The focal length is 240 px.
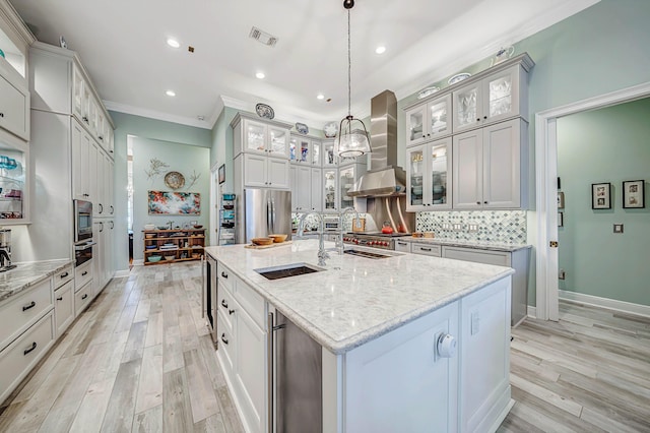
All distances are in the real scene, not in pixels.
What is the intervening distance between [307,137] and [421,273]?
446cm

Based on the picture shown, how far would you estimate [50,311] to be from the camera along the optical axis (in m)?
2.17

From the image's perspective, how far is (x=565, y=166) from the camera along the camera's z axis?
346 cm

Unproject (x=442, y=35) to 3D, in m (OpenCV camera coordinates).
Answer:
(1.43, -2.21, 2.94)

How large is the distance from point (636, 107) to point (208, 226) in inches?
336

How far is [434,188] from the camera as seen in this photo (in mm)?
3520

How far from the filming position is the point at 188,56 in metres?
3.29

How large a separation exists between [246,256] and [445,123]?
10.4 ft

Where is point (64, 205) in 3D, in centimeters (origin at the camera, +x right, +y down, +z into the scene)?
(-283, -12, 262)

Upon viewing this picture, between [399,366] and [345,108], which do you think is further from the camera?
[345,108]

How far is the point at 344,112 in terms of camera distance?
521cm

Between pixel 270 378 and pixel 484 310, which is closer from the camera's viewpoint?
pixel 270 378

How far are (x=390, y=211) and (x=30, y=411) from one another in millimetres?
4424

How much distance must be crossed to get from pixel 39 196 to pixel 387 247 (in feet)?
13.6

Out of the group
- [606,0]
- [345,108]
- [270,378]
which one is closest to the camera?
[270,378]

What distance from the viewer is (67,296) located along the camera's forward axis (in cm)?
253

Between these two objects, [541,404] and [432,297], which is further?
[541,404]

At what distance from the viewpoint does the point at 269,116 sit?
4641 millimetres

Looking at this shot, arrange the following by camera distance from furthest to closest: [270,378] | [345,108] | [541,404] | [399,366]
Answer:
[345,108] → [541,404] → [270,378] → [399,366]

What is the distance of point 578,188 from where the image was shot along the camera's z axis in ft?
10.9

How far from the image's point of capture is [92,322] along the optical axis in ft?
8.95

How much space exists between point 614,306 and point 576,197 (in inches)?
56.0

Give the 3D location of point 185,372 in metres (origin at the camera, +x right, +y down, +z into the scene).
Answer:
(-1.10, 1.23, 1.90)
